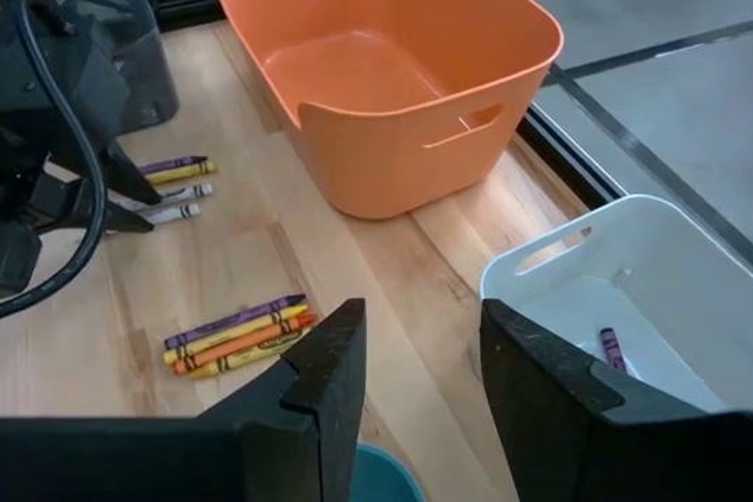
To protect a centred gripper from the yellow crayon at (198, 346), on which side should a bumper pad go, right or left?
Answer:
left
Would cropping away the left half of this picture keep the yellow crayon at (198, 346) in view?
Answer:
no
